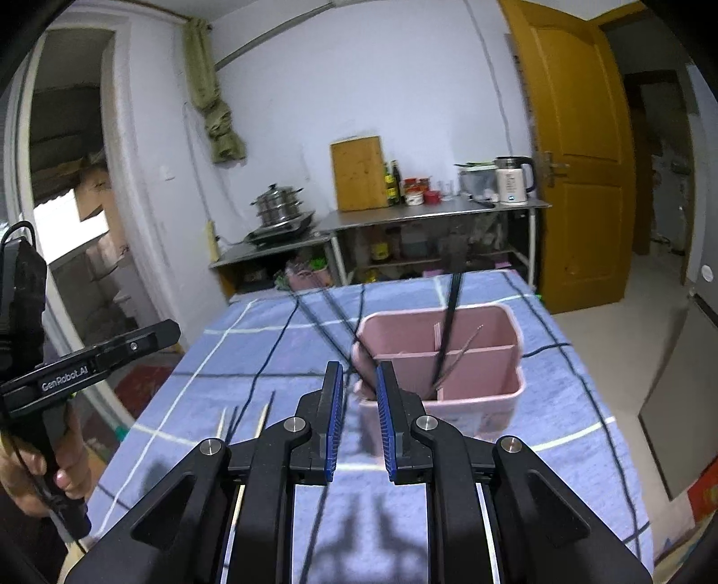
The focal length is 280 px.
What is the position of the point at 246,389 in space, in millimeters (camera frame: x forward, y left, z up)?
(419, 183, -144)

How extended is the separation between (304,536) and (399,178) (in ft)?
5.300

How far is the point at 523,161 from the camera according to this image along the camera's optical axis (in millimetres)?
985

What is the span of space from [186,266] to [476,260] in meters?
1.540

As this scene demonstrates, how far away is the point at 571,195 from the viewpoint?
1.059m

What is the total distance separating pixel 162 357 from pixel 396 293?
210.4cm

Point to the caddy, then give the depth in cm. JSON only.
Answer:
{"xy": [507, 386], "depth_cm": 22.7}

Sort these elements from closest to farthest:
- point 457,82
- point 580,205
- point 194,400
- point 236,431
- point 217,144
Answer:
point 236,431, point 194,400, point 580,205, point 457,82, point 217,144

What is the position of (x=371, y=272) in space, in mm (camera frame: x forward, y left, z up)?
(1710, -93, 189)

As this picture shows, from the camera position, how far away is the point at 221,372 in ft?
1.539

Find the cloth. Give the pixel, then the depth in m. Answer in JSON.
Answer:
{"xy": [560, 404], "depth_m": 0.253}

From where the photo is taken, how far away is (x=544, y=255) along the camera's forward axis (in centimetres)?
124.6

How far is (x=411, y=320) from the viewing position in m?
0.279

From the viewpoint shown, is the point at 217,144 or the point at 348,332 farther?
the point at 217,144

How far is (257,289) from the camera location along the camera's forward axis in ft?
4.998

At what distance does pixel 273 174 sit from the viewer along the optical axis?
159.1 centimetres

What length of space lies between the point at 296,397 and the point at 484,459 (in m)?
0.357

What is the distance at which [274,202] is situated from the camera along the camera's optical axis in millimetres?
1365

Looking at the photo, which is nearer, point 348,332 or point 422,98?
point 348,332
